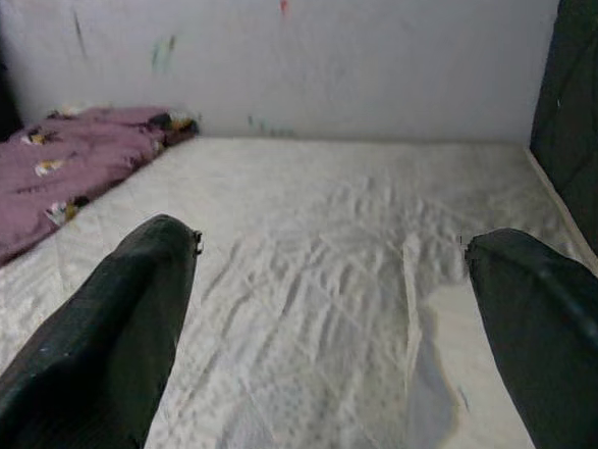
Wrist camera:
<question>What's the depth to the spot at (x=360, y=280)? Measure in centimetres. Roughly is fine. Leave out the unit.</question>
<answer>72</answer>
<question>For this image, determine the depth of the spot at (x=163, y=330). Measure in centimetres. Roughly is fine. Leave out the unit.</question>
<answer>8</answer>
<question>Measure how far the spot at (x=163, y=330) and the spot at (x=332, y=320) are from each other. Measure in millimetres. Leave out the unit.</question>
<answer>580</answer>
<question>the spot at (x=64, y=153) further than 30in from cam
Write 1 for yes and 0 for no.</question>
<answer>1</answer>
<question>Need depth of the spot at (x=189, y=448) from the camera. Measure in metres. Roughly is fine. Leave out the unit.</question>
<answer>0.48</answer>
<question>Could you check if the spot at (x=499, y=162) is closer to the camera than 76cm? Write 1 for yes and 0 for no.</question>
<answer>0</answer>
